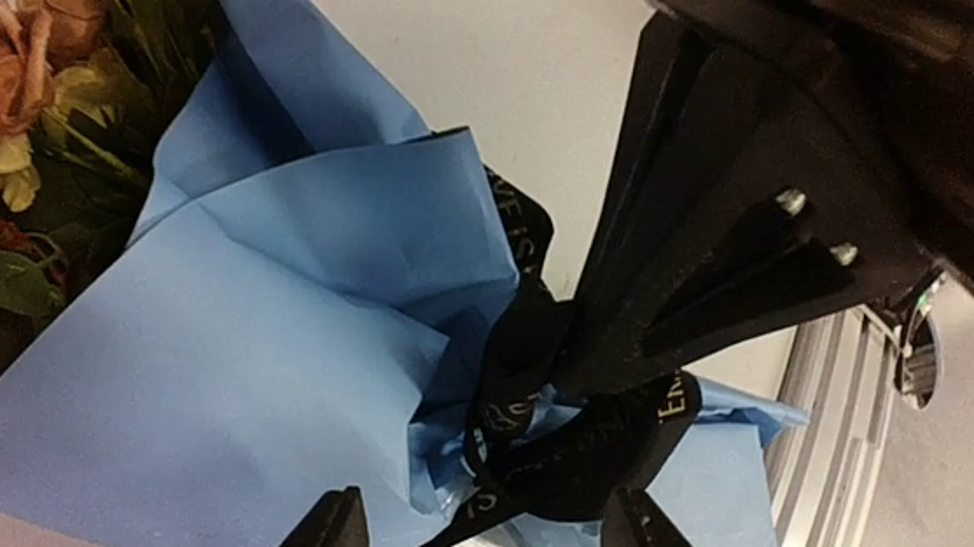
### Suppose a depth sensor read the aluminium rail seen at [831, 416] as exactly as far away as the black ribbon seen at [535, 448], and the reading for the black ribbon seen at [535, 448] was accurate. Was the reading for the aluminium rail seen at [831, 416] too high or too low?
Too low

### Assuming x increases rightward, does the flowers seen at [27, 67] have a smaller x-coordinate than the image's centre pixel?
Yes

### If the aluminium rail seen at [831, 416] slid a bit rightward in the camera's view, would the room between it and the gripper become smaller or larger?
Larger

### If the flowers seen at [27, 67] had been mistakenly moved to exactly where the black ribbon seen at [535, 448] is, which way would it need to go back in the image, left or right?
Left

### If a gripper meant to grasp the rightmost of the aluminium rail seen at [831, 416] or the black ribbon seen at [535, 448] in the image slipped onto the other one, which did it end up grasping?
The black ribbon

